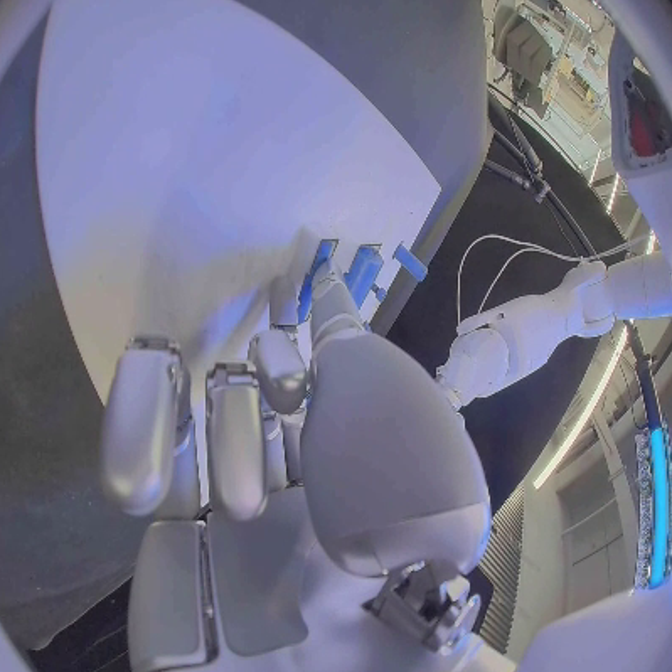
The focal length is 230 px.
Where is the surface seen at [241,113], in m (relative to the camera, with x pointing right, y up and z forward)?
(-0.031, 0.061, 0.060)

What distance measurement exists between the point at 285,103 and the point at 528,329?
41.2 centimetres

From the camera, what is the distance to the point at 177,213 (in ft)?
0.204

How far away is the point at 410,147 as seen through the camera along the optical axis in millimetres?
163

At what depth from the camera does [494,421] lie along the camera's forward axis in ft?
2.893

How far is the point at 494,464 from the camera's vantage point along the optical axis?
0.883 m

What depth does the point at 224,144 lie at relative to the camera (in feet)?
0.204

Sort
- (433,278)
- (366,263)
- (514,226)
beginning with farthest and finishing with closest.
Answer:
(433,278), (514,226), (366,263)

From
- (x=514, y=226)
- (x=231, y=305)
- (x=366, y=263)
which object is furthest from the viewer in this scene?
(x=514, y=226)

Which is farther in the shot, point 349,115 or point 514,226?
point 514,226

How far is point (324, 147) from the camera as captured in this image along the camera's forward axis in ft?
0.322

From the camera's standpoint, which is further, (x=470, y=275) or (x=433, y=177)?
(x=470, y=275)

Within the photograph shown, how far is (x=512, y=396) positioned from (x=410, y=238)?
3.044 feet

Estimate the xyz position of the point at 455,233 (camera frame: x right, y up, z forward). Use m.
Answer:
(0.397, 0.275, 0.676)

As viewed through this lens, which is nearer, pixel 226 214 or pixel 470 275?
pixel 226 214

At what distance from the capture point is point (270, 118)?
0.069m

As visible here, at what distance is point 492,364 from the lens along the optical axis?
0.313 metres

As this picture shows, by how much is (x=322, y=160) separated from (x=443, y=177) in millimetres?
268

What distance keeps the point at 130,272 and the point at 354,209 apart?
0.135 m

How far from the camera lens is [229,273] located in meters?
0.097

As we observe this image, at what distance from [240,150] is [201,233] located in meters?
0.029

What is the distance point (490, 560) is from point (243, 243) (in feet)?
5.727

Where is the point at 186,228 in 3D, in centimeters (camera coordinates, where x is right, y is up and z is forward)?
(-5.3, 3.2, 6.8)
